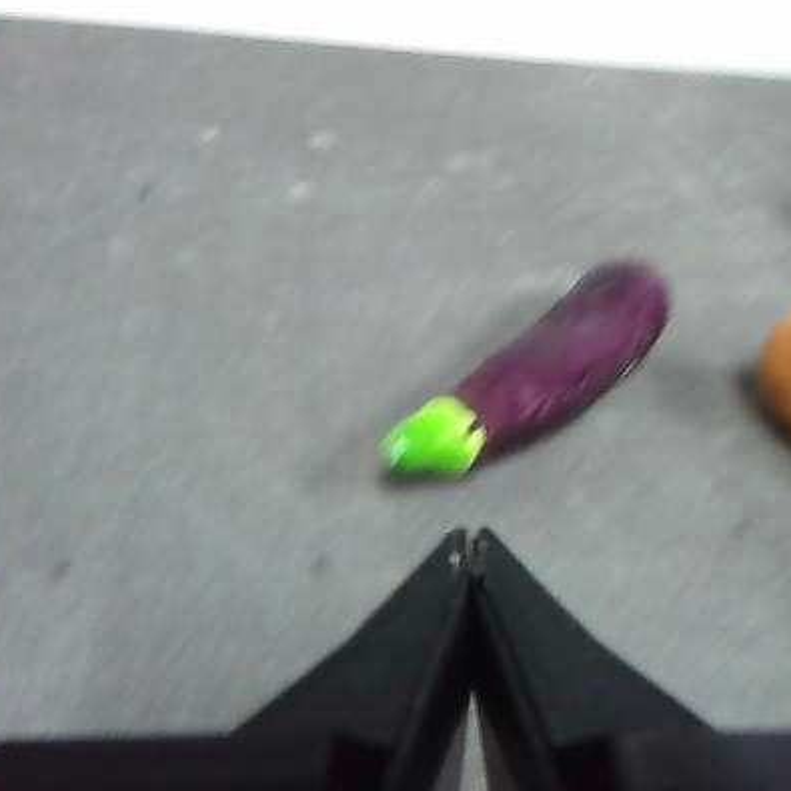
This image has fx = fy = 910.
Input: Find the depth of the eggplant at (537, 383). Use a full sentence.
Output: The eggplant at (537, 383) lies at roughly 32.1 centimetres from the camera.
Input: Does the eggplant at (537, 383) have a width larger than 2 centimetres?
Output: Yes.
